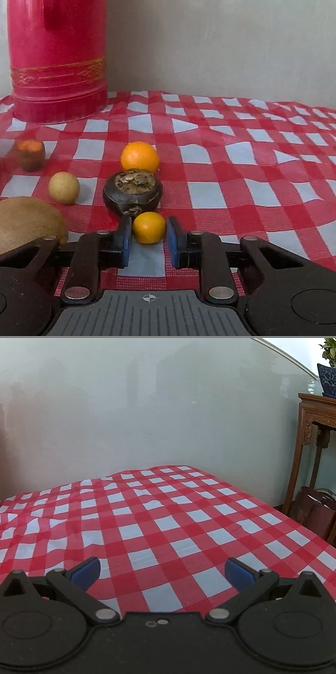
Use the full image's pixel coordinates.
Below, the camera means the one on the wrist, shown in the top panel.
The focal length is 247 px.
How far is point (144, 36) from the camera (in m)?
0.394
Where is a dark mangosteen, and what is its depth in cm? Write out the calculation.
Position in the image: (132, 192)
Endpoints: (103, 193), (161, 193)
Apparent size = 161 - 103 = 58 px
Physical size ≈ 4.3 cm
Distance from the camera = focal length × physical size / apparent size = 247 × 4.3 / 58 = 18.3 cm
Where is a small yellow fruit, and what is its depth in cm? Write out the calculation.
Position in the image: (63, 188)
Endpoints: (64, 171), (64, 204)
Apparent size = 204 - 171 = 33 px
Physical size ≈ 2.6 cm
Distance from the camera = focal length × physical size / apparent size = 247 × 2.6 / 33 = 19.5 cm
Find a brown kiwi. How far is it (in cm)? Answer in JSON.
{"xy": [21, 226], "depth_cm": 12.0}
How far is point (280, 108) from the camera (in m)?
0.407
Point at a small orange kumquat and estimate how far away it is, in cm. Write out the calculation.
Position in the image: (149, 227)
Endpoints: (149, 211), (149, 244)
Apparent size = 244 - 211 = 33 px
Physical size ≈ 2.2 cm
Distance from the camera = focal length × physical size / apparent size = 247 × 2.2 / 33 = 16.5 cm
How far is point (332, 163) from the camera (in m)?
0.266
